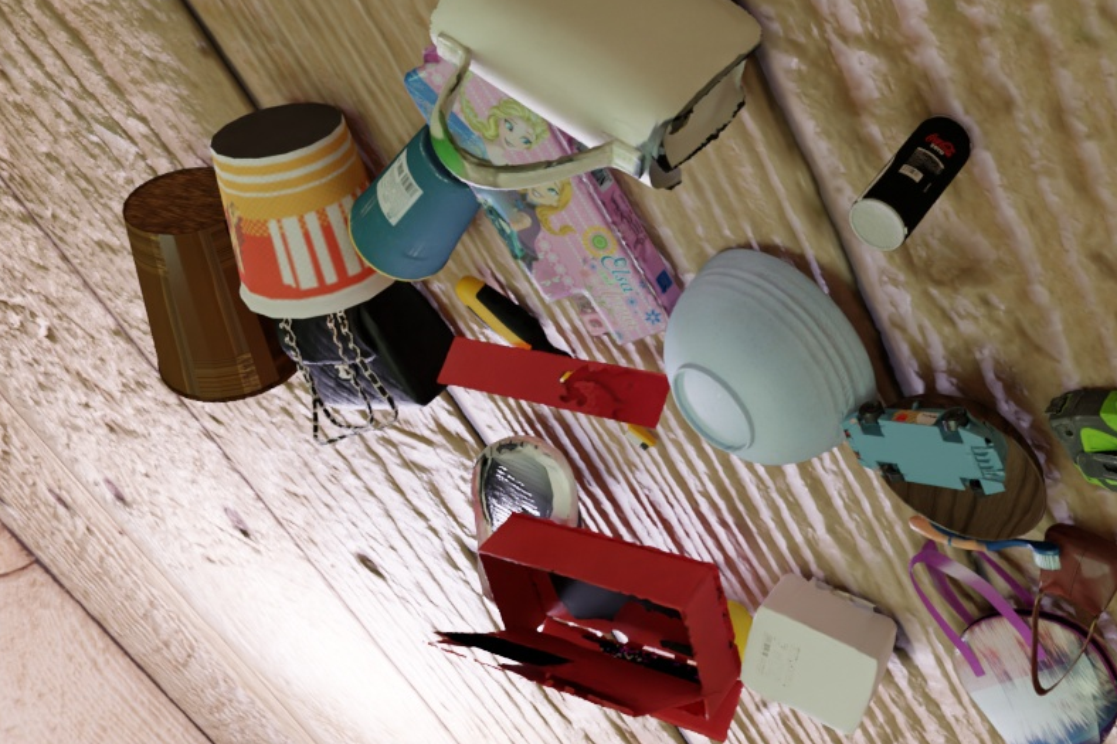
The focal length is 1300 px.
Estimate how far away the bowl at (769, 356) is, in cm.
82.7
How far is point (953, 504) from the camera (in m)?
0.801
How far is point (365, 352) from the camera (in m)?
1.022
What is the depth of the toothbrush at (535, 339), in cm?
100.5
